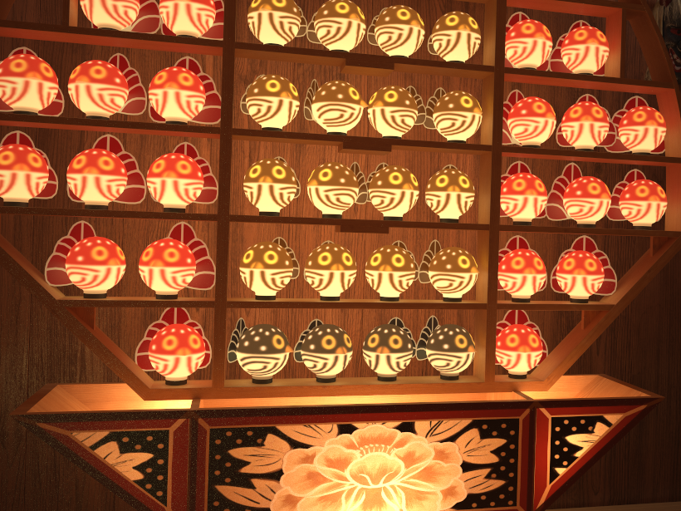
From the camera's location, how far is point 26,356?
2.45 metres

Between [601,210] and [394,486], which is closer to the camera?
[394,486]

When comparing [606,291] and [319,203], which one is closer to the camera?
[319,203]

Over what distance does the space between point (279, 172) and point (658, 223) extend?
1635 millimetres

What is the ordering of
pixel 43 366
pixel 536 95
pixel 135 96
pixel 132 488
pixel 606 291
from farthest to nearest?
1. pixel 536 95
2. pixel 43 366
3. pixel 606 291
4. pixel 135 96
5. pixel 132 488

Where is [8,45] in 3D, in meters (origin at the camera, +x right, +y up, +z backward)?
(-1.03, 0.66, -2.41)

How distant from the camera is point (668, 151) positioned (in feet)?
7.12

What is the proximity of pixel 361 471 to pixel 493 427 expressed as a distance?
359 millimetres

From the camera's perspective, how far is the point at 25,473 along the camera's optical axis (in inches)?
97.1

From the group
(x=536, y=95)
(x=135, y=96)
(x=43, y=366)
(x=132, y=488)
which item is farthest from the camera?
(x=536, y=95)

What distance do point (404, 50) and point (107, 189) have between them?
0.85 meters

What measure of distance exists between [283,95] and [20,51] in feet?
2.19

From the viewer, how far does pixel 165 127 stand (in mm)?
1880

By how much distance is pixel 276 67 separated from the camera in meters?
2.53

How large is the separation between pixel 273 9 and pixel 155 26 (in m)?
0.31

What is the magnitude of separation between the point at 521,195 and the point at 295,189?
62 cm

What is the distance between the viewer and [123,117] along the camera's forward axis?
8.10 feet

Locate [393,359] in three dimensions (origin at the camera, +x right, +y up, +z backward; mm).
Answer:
(142, -278, -1970)

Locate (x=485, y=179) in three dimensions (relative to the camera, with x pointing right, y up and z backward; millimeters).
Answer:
(411, 215, -2050)

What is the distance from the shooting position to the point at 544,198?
2031 mm

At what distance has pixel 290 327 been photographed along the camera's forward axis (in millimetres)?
2568

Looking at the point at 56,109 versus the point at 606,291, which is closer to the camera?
the point at 56,109

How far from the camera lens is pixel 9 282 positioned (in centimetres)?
244
